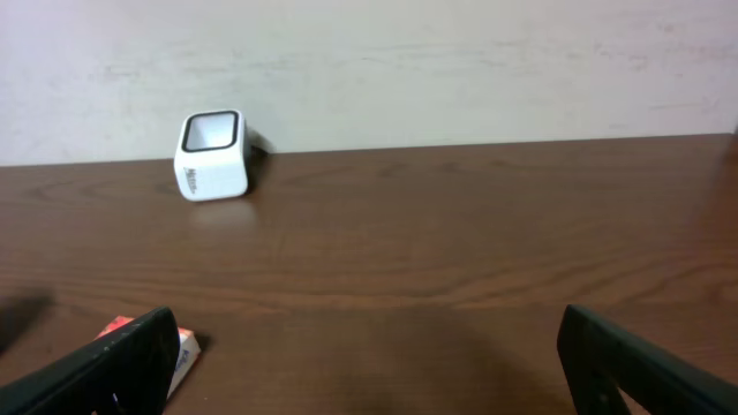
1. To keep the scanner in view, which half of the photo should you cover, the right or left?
right
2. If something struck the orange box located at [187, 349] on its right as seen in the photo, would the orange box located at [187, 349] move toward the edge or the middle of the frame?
the edge
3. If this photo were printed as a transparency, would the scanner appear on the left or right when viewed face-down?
right
